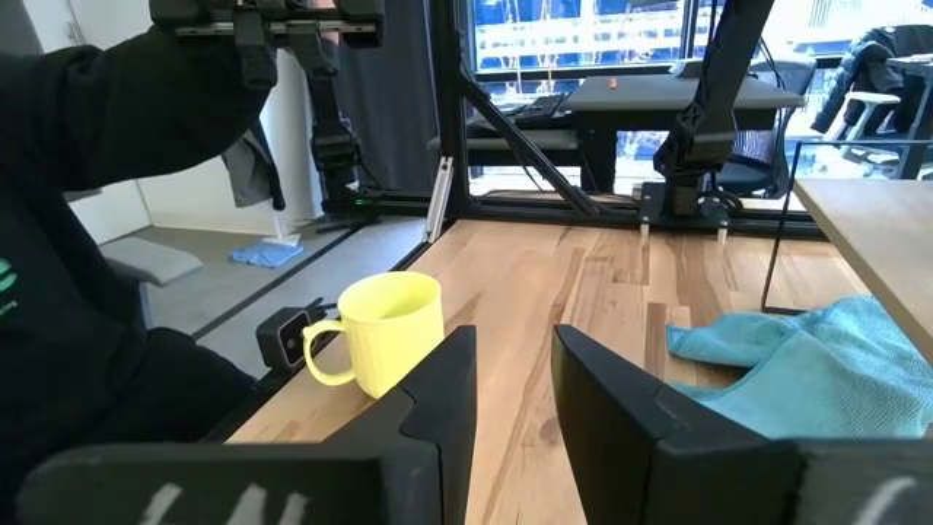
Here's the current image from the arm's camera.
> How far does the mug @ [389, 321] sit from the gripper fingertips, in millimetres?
265
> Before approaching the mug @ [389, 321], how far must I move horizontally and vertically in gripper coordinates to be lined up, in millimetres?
left 77, then down 113
